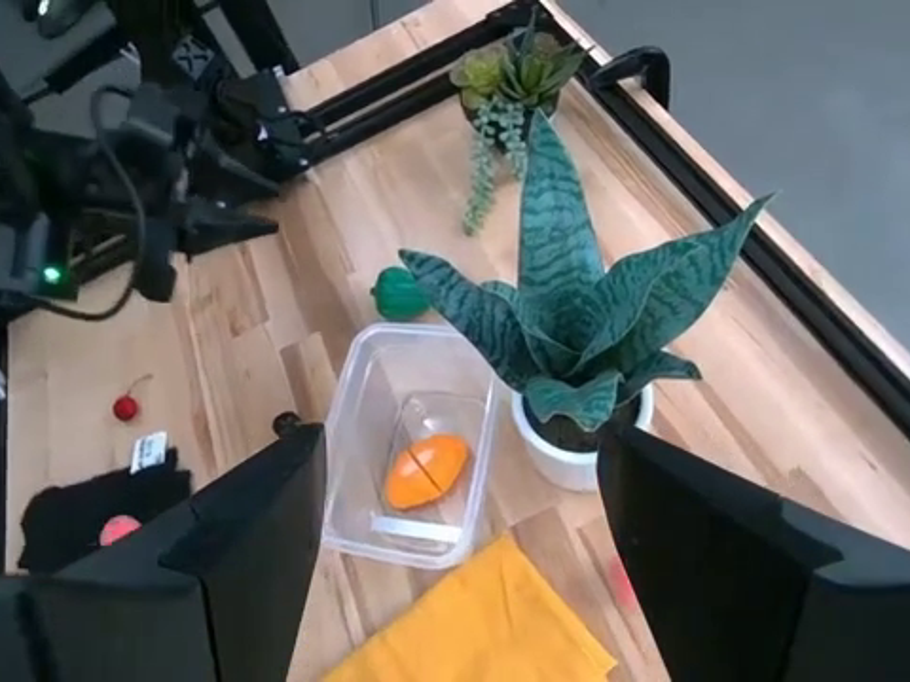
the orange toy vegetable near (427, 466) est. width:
4.4 cm
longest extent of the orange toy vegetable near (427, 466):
7.2 cm
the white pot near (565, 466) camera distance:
42.2 cm
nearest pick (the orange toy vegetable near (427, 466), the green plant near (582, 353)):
the green plant
